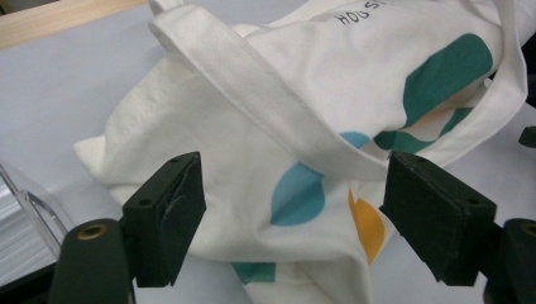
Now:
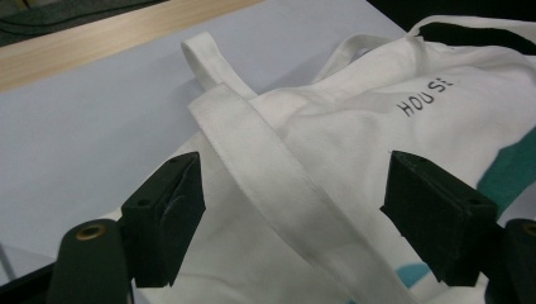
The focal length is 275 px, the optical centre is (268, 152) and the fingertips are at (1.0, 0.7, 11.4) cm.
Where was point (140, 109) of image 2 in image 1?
[115, 68]
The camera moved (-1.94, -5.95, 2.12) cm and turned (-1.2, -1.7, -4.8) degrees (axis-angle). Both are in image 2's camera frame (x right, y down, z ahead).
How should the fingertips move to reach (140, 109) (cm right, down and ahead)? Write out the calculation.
Match in image 1: (115, 68)
Lens distortion: small
With the camera's turn undone = (115, 68) rotated by (1.2, 1.7, 4.8) degrees = (132, 51)
Disparity in y = 51 − 109 = -58 px
Pixels from centre = 51 − 152 = -101 px
Depth = (focal length × move down − pixels from centre × move ahead) / disparity = (275 × (-5.95) − (-101) × 2.12) / (-58) = (-1636.25 − (-214.12)) / (-58) = -1422.13 / (-58) = 24.5 cm
Right of the camera = (x − centre x) × depth / focal length = (140 − 268) × 24.5 / 275 = -11.4 cm
Down from the camera = (y − centre y) × depth / focal length = (109 − 152) × 24.5 / 275 = -3.8 cm
Offset = (right, down, depth) − fingertips = (-11.4, -3.8, 24.5) − (1.0, 0.7, 11.4) = (-12.4, -4.5, 13.1) cm
If I closed now, would that point be between the fingertips? no
